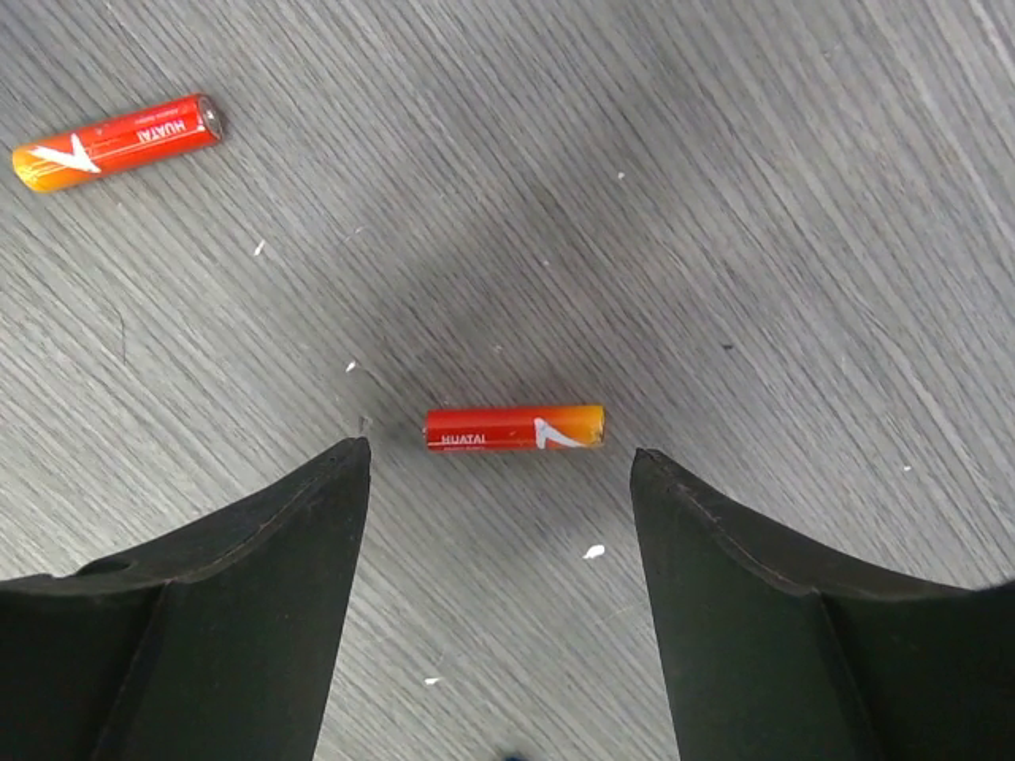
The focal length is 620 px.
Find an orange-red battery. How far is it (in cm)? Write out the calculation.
Location: (156, 133)
Edges: (17, 174), (218, 115)
Size in pixels = sqrt((218 - 17)^2 + (174 - 115)^2) = 209 px
Physical size: about 4.4 cm
Distance = focal length * physical size / size in pixels = 620 * 4.4 / 209 = 13.1 cm
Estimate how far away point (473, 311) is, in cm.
14.9
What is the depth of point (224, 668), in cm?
7.4
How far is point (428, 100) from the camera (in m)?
0.14
